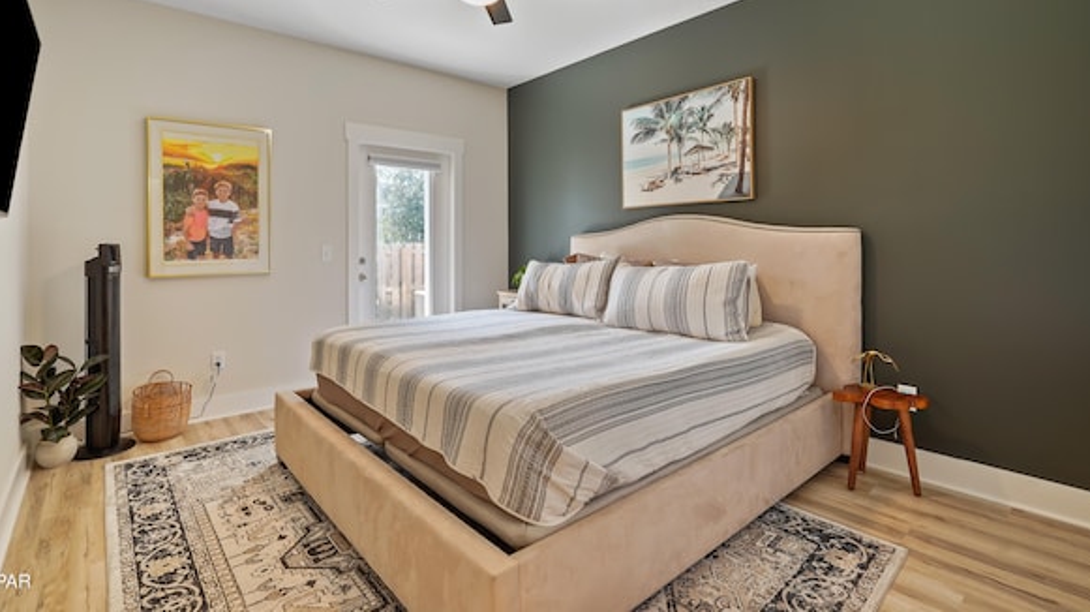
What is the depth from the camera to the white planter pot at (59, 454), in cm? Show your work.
Edge pixels: (33, 456), (79, 447)
Actual size across the view ≈ 23.0 cm
Size in pixels = √((79 − 33)² + (456 − 447)²) = 47 px
Focal length ≈ 520 px
Distance = focal length × actual size / size in pixels = 520 × 23.0 / 47 = 254.5 cm
